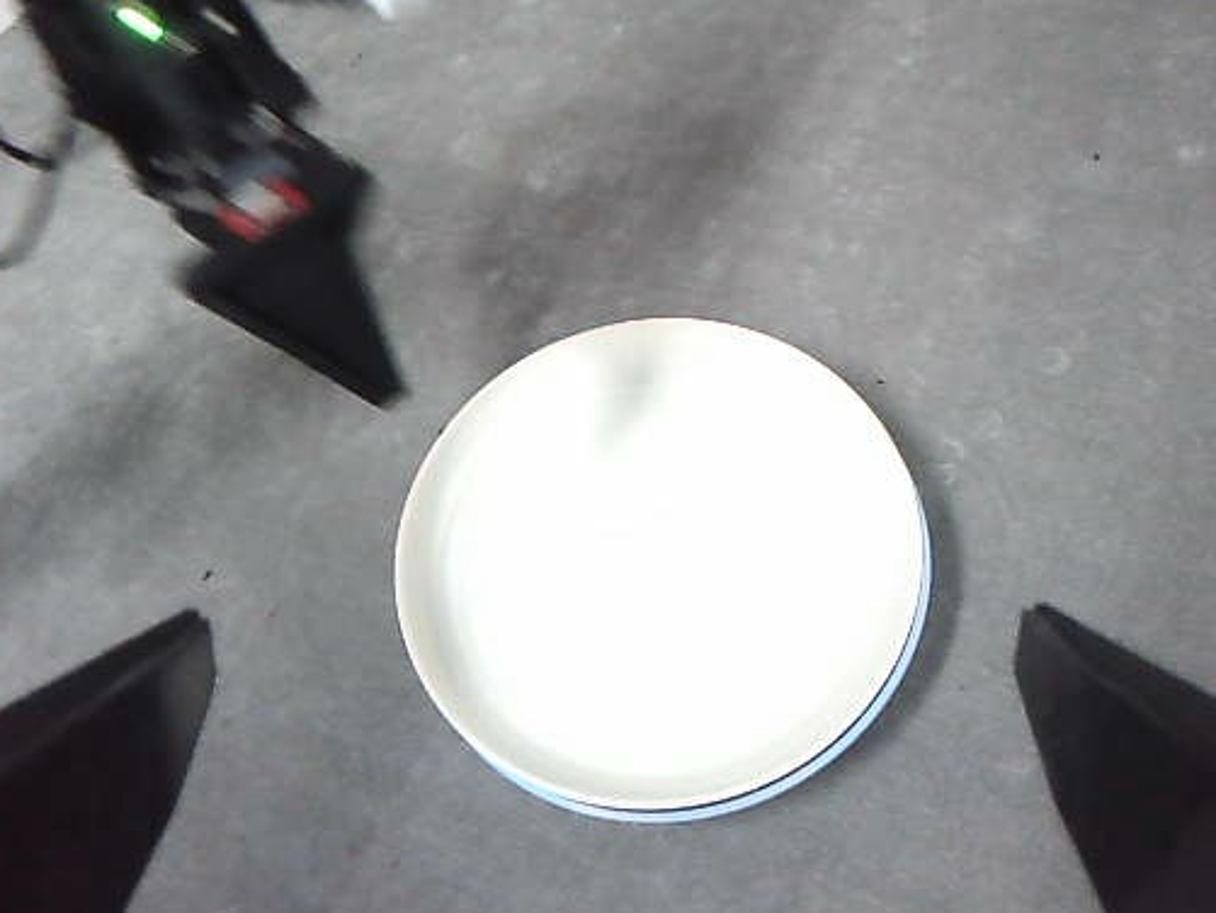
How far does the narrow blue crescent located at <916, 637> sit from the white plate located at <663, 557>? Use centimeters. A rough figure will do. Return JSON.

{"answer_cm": 11}

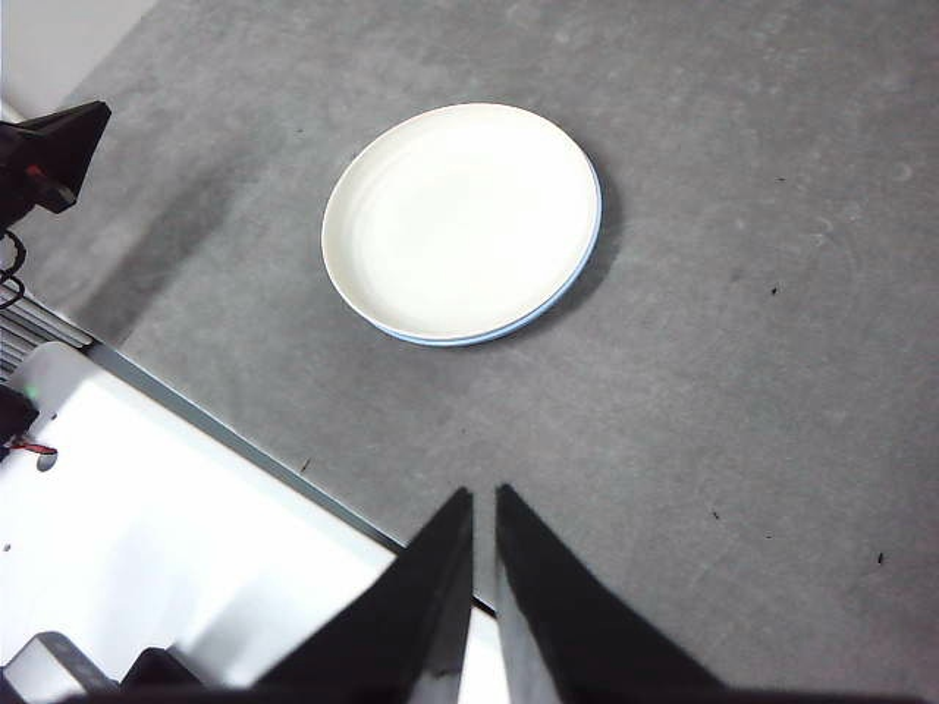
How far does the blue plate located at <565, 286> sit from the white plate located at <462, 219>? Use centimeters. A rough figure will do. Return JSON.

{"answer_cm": 11}

